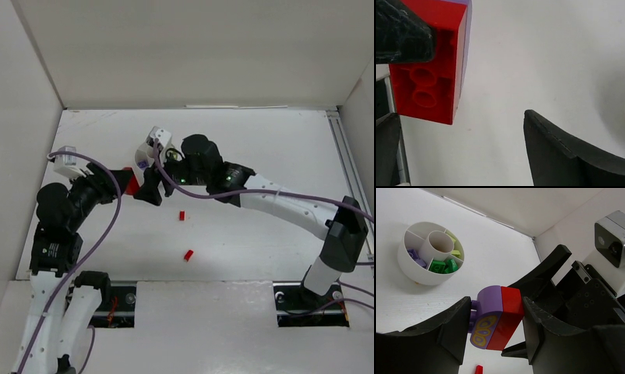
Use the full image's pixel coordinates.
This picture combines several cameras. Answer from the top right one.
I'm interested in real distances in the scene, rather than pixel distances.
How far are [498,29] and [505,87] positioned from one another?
0.114 m

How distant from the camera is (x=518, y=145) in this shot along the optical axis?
40.0 cm

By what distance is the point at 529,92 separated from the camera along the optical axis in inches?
16.73

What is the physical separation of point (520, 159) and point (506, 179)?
34 mm

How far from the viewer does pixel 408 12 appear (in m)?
0.093

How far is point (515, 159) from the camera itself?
394mm

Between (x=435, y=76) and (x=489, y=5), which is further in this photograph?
(x=489, y=5)

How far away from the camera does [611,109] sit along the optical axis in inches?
15.43

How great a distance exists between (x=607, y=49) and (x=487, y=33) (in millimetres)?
200

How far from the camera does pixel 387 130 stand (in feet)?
0.402

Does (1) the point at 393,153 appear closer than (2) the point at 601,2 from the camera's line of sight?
Yes

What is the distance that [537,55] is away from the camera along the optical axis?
1.459 ft

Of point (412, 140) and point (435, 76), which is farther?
point (412, 140)

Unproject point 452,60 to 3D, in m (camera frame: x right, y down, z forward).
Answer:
(-0.020, -0.014, 0.110)

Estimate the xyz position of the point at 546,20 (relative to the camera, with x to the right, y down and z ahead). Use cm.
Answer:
(7.8, -12.5, 46.4)

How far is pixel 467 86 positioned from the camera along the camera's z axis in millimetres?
451

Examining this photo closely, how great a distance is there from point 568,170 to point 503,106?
341 mm
